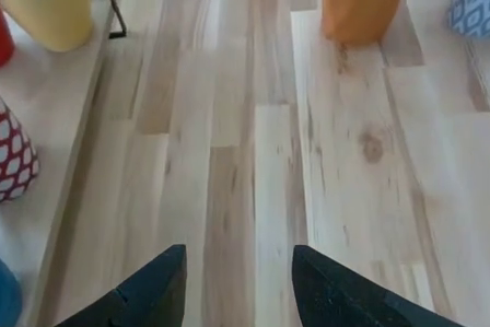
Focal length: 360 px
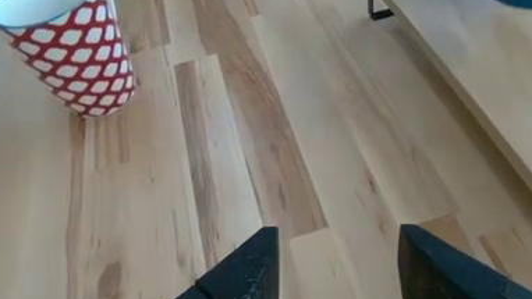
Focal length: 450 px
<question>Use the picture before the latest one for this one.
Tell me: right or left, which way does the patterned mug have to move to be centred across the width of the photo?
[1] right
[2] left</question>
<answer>2</answer>
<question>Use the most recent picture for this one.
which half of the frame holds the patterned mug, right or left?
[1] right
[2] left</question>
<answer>2</answer>
